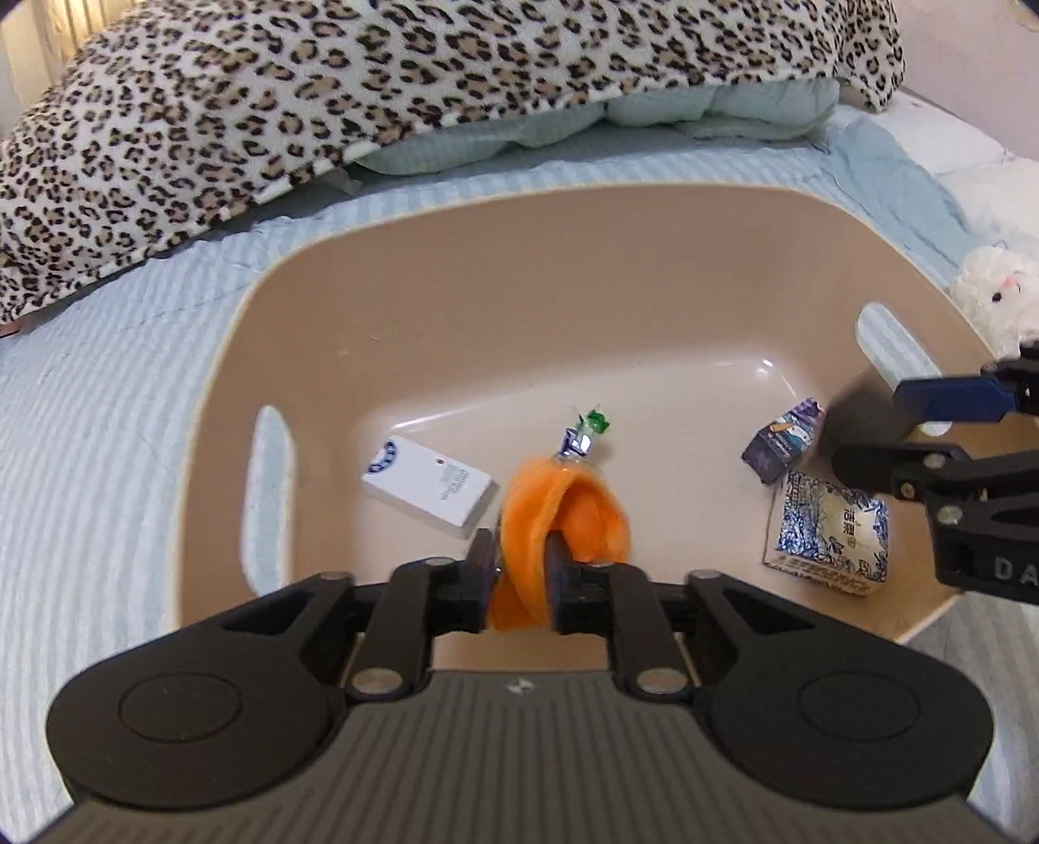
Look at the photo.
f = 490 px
Destination is the white box at (409, 476). Moving the orange plush at (553, 493) there: closer to the camera or farther from the camera? farther
If the fingers spread to 4.3 centimetres, is the white box at (409, 476) too wide for them? (yes/no) no
